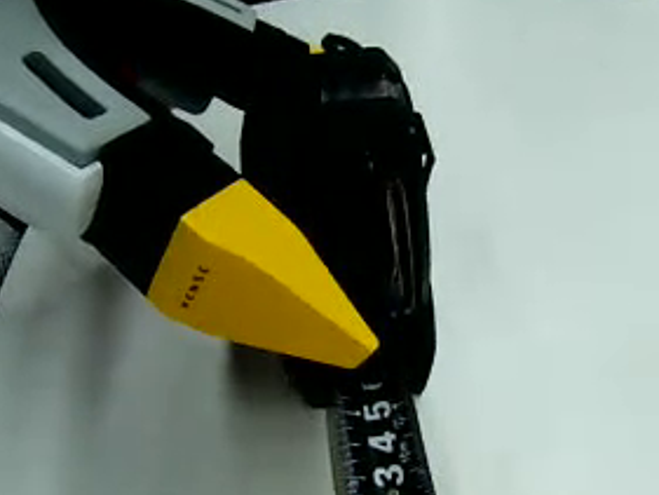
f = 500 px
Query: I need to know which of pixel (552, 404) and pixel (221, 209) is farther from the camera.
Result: pixel (552, 404)
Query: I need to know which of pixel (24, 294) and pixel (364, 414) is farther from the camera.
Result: pixel (24, 294)
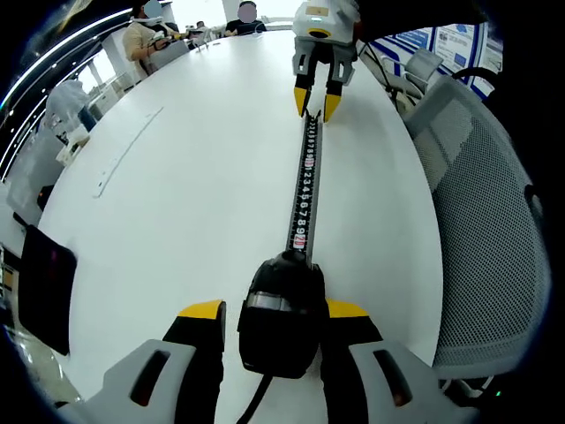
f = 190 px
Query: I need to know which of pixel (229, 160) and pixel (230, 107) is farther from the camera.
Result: pixel (230, 107)
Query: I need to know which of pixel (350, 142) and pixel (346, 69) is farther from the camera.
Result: pixel (350, 142)
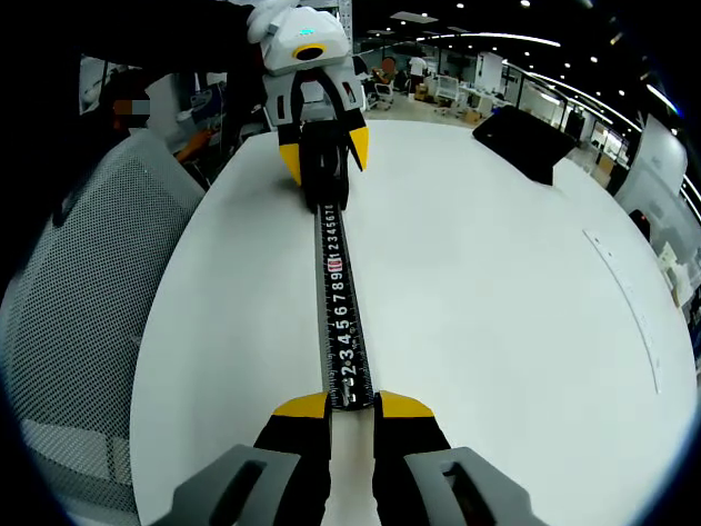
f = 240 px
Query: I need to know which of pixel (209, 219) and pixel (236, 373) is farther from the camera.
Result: pixel (209, 219)
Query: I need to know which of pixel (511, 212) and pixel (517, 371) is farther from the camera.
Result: pixel (511, 212)
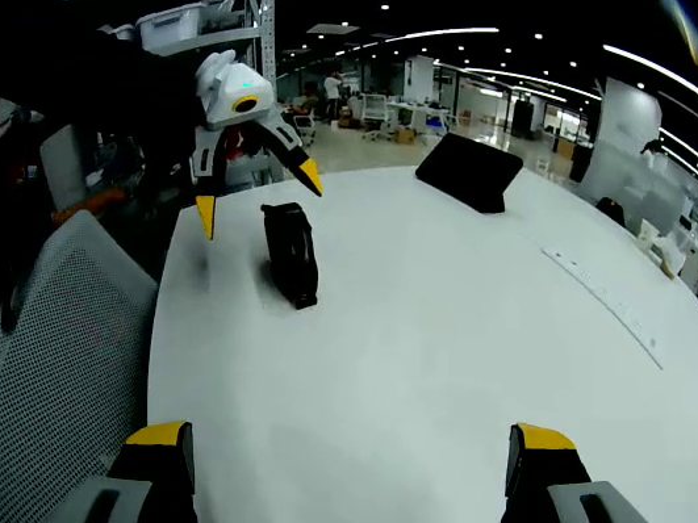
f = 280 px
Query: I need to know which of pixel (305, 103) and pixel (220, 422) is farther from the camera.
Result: pixel (305, 103)
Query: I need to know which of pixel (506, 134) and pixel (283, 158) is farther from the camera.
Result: pixel (506, 134)
